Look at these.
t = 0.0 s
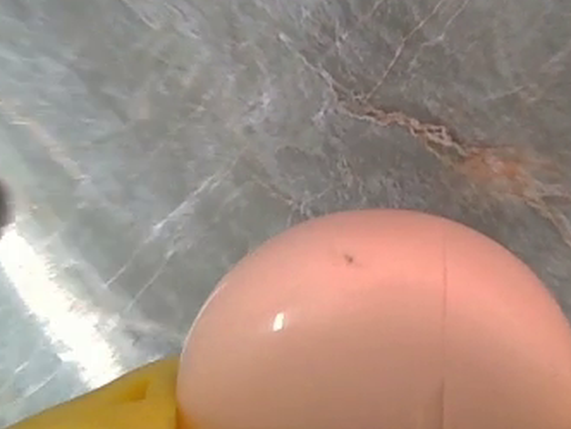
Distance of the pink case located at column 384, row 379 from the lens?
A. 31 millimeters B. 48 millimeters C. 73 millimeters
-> C.
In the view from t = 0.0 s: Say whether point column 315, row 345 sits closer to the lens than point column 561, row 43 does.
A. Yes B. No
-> A.
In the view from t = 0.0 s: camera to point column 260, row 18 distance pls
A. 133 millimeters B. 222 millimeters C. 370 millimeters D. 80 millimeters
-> A.
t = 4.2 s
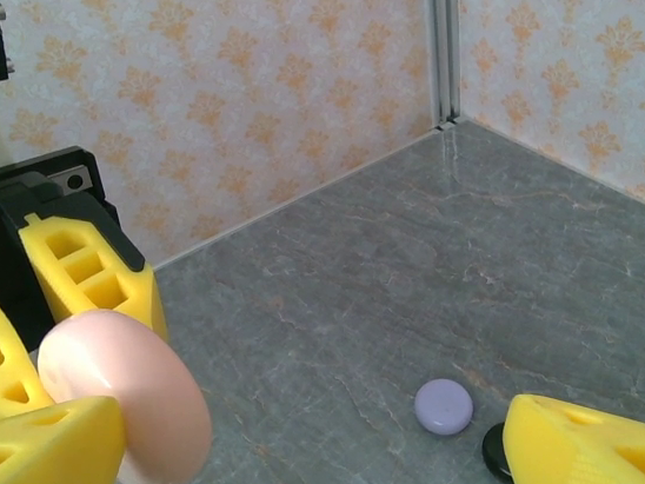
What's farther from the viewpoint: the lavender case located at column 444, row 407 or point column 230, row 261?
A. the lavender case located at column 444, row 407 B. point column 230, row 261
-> B.
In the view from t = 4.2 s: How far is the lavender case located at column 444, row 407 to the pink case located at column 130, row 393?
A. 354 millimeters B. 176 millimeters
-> A.
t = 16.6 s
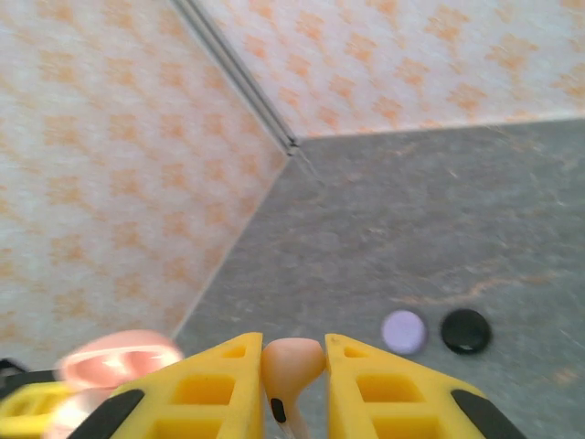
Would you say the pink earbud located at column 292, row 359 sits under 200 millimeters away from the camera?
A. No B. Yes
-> B.
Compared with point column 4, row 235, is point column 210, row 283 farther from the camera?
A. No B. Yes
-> B.
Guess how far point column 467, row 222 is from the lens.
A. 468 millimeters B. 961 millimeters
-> A.
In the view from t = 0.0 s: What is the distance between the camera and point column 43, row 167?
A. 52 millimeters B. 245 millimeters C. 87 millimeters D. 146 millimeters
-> D.
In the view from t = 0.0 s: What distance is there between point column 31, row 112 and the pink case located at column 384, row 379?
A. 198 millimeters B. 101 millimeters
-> B.
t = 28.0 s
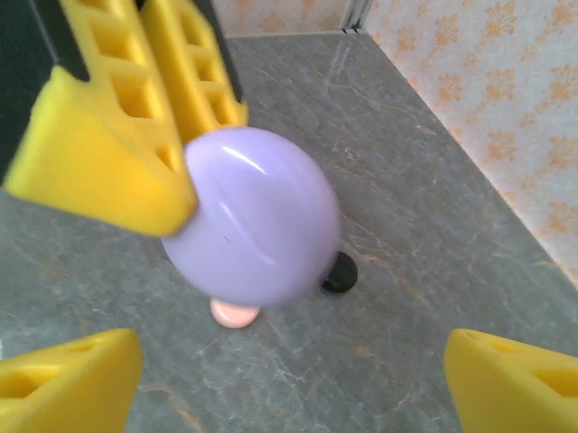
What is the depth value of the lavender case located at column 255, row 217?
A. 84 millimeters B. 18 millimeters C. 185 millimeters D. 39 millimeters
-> A.
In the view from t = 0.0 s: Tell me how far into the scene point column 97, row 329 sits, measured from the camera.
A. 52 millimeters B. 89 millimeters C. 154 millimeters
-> C.
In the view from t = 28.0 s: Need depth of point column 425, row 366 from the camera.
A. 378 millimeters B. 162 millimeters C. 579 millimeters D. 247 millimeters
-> A.
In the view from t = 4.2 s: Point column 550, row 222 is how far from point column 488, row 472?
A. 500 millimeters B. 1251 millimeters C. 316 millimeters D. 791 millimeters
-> C.
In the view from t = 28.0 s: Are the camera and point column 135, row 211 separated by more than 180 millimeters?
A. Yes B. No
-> B.
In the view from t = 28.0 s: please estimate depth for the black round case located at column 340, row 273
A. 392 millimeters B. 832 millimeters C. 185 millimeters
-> A.
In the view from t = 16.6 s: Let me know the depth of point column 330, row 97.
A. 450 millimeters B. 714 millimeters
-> B.
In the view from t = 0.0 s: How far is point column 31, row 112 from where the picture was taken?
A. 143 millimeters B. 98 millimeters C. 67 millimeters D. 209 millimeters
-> A.
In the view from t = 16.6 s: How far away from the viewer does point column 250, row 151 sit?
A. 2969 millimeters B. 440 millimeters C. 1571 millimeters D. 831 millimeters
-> D.
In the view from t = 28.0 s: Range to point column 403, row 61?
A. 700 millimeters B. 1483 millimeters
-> A.
